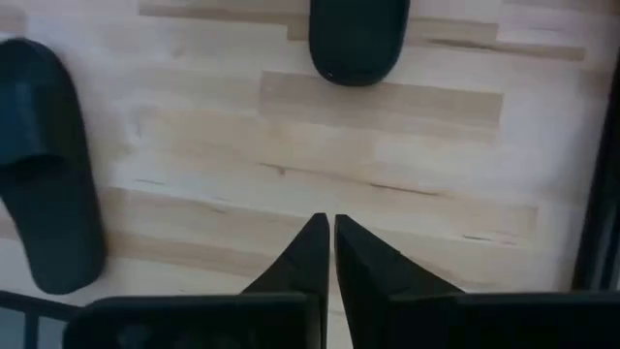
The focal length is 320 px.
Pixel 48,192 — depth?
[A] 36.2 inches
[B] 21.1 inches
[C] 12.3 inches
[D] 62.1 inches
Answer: [C]
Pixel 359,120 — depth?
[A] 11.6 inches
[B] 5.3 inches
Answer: [A]
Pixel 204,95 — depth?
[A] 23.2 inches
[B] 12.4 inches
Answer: [B]
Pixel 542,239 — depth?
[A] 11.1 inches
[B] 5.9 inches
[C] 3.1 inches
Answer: [A]
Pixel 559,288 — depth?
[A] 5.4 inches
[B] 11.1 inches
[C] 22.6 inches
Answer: [B]
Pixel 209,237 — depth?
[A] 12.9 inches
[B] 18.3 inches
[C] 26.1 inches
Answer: [A]
